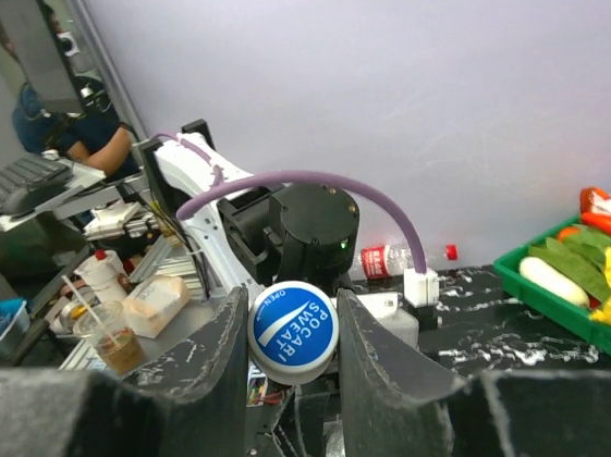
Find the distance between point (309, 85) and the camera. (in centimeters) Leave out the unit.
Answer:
76.3
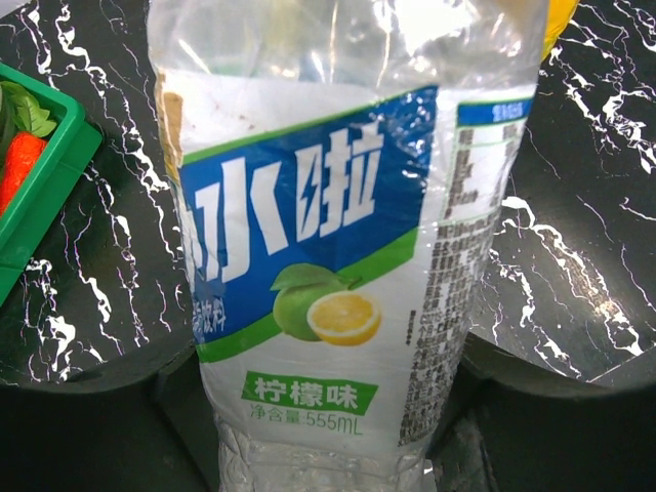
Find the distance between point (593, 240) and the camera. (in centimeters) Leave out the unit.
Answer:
37.5
